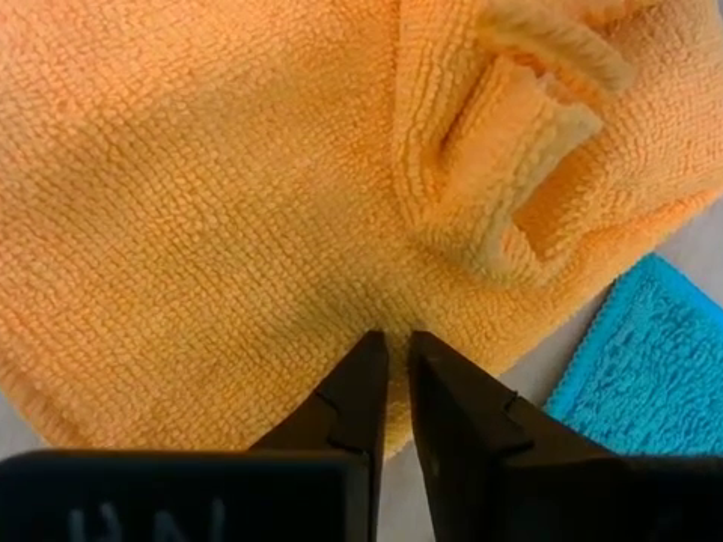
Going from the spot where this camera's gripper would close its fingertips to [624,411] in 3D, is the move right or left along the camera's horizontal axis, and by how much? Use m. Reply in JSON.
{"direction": "right", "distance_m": 0.058}

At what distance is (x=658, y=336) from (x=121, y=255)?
0.127 m

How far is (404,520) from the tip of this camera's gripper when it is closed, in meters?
0.037

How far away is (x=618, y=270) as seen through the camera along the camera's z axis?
11.9 cm

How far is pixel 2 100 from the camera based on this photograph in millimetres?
88

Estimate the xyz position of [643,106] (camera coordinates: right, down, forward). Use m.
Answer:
(0.063, -0.037, 0.110)

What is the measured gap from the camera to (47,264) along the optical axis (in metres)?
0.091

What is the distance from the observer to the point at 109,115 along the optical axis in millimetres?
92

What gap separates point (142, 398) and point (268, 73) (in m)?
0.071

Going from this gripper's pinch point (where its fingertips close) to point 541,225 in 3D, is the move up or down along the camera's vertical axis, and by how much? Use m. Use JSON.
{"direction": "up", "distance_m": 0.030}

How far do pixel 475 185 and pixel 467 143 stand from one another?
1.0cm

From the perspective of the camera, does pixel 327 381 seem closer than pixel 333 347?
Yes

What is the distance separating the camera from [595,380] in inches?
4.71

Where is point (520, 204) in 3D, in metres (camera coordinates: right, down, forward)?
(0.032, -0.014, 0.101)

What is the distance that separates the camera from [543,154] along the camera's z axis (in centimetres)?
9.8

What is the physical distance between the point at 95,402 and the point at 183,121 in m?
0.058

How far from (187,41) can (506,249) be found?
3.11 inches

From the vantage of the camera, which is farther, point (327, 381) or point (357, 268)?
point (357, 268)

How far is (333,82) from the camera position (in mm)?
106

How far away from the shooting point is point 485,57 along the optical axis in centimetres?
10.4

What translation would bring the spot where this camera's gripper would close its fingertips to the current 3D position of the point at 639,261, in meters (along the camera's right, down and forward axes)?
(0.062, -0.023, 0.014)

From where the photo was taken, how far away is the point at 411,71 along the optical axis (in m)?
0.105

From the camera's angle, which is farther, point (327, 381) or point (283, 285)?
point (283, 285)

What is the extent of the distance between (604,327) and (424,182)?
0.194 ft

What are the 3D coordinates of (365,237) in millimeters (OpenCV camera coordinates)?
(1, -7, 106)
